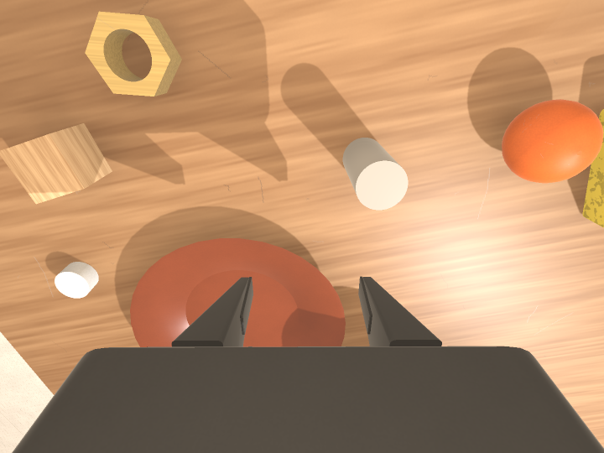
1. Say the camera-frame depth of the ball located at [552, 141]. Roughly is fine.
15 cm
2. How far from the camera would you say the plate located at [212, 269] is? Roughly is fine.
21 cm
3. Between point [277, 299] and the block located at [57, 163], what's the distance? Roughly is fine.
14 cm
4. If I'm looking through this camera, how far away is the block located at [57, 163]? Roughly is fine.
16 cm
